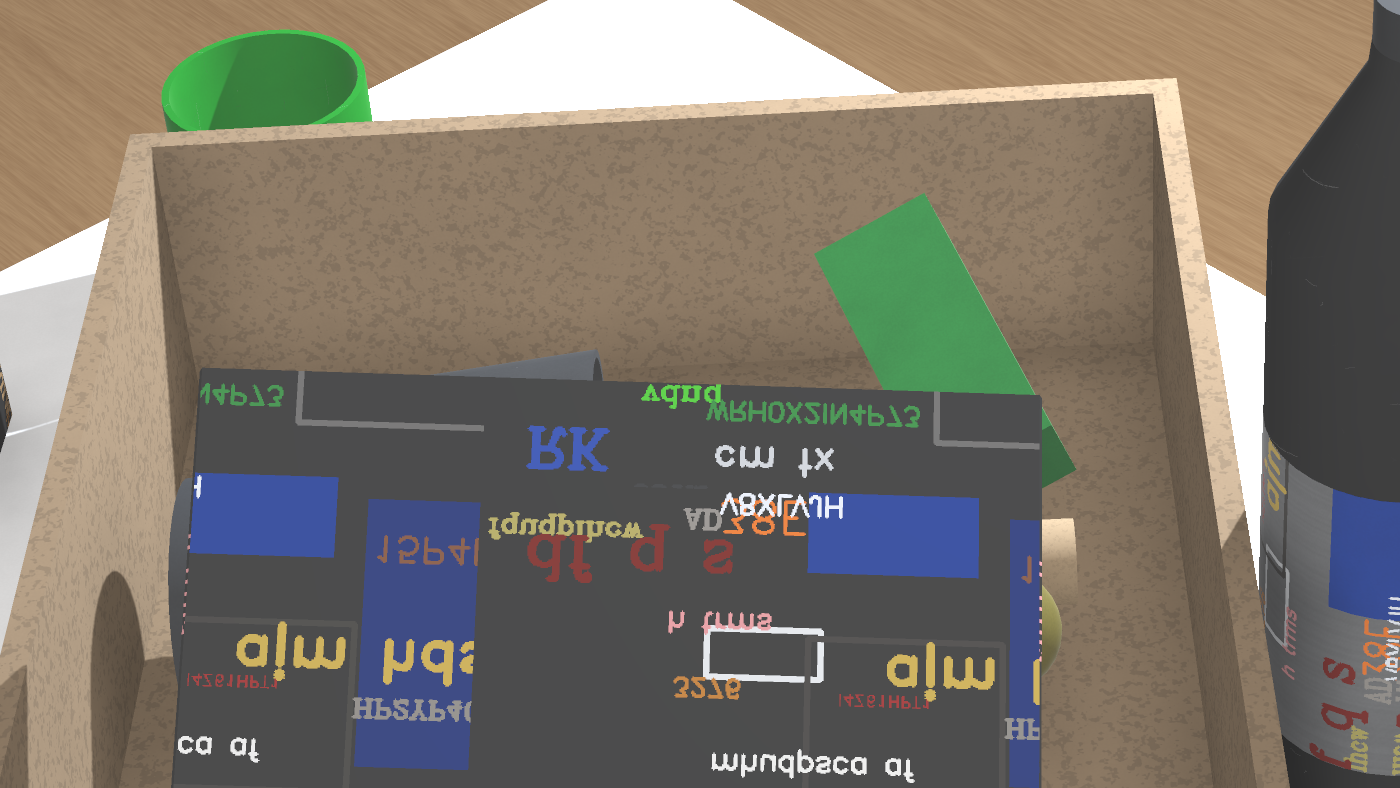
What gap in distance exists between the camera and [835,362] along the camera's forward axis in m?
1.457

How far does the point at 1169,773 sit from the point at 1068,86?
0.916ft

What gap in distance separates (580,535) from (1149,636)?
0.284m

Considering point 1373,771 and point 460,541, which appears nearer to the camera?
point 460,541

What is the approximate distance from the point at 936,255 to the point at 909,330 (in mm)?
32

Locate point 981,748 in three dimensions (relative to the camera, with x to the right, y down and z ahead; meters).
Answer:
(0.084, 0.106, 1.099)

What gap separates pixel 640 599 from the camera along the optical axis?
1110mm

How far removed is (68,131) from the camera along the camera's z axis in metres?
3.099

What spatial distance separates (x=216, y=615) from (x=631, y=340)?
380 mm

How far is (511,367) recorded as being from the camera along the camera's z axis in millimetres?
1364

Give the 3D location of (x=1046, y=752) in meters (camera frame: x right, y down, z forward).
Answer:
(0.120, 0.124, 1.271)

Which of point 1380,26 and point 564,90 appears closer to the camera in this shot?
point 1380,26

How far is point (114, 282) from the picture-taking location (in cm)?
133.3

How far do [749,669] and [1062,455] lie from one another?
0.760 ft

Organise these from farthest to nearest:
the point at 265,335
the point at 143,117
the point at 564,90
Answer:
the point at 143,117
the point at 564,90
the point at 265,335

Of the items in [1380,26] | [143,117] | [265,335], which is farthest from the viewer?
[143,117]

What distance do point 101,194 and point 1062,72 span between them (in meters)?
0.801

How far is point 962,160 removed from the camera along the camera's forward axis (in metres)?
1.401

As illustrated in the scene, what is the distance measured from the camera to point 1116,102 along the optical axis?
1.383 meters

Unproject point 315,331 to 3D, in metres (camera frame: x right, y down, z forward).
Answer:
(-0.152, -0.025, 1.455)

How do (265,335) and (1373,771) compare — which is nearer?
(1373,771)

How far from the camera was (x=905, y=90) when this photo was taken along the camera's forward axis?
305.3 cm

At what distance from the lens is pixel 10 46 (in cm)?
321.5
